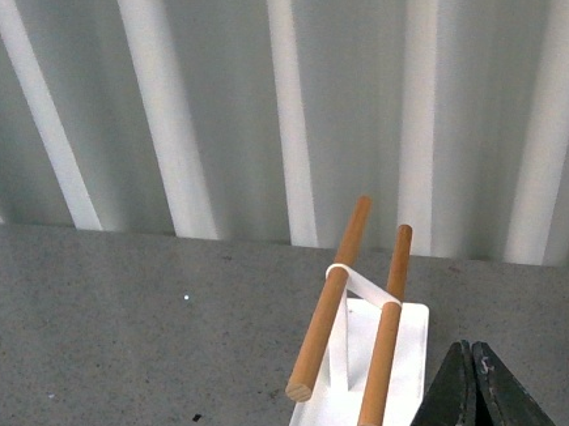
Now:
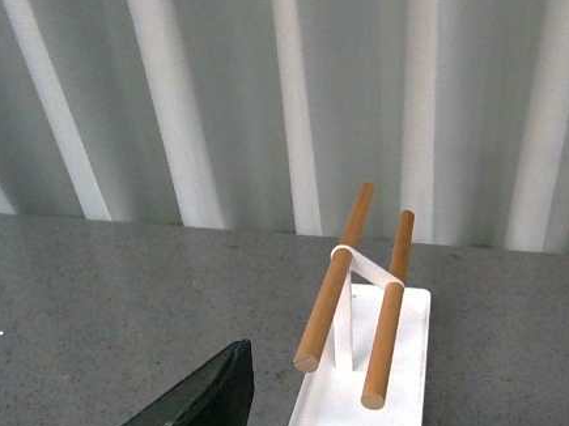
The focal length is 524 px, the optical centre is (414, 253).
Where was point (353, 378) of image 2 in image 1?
[349, 400]
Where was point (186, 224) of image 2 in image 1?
[179, 234]
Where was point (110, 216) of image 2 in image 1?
[101, 225]
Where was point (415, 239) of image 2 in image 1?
[413, 252]
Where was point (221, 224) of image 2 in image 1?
[215, 234]
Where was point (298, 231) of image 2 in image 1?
[294, 243]
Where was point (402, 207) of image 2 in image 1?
[399, 218]
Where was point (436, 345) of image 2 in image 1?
[434, 363]
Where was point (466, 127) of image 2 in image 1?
[466, 138]
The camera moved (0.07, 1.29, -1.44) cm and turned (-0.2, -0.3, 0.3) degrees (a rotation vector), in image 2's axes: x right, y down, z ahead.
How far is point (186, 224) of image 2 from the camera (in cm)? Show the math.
In image 1: (179, 234)
Lens distortion: small
With the camera's turn undone = (179, 234) rotated by (0.2, 0.3, -0.3) degrees = (182, 233)
Disparity in y = 233 - 224 = 9 px, too small to triangulate
Depth ~ 71.2 cm
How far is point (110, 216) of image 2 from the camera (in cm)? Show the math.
In image 1: (101, 225)
Lens distortion: small
With the camera's turn undone = (101, 225) rotated by (0.2, 0.3, -0.3) degrees = (105, 225)
Disparity in y = 225 - 216 = 9 px, too small to triangulate
Depth ~ 70.1 cm
